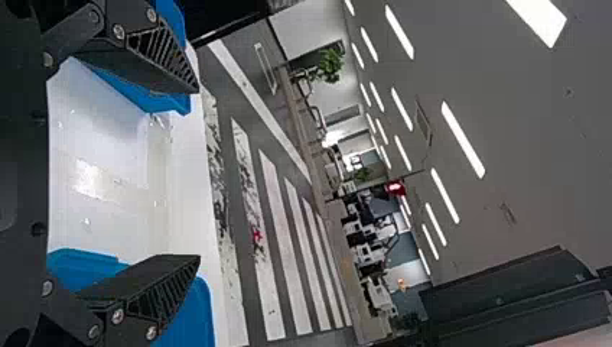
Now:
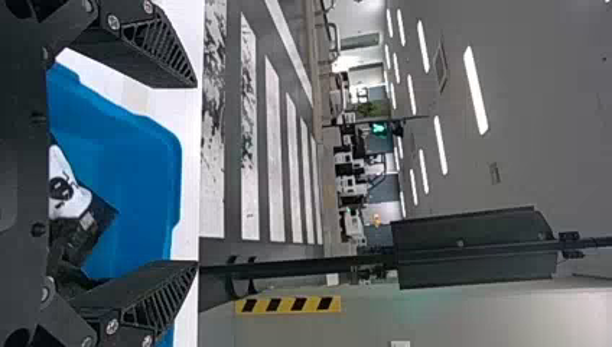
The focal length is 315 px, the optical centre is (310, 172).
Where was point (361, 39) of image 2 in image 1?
[343, 113]
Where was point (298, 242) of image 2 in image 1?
[326, 329]
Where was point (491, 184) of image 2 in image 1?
[507, 225]
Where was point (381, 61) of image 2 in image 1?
[366, 128]
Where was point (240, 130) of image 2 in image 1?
[247, 226]
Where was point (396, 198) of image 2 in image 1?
[415, 257]
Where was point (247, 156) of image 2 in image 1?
[259, 250]
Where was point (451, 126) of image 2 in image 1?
[448, 175]
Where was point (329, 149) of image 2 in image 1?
[337, 222]
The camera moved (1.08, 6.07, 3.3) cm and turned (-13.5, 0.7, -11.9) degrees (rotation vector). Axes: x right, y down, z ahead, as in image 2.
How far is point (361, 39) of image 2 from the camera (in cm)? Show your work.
In image 1: (343, 113)
Lens distortion: small
Without the rotation = (343, 113) rotated by (13.5, -0.7, 11.9) degrees = (362, 40)
Parallax in x = 362 − 361 = 1 px, too small to triangulate
Depth ≈ 814.3 cm
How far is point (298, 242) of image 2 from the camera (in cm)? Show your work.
In image 1: (326, 329)
Lens distortion: small
Without the rotation = (326, 329) rotated by (13.5, -0.7, 11.9) degrees = (298, 245)
Parallax in y = 245 − 242 = 3 px, too small to triangulate
Depth ≈ 447.7 cm
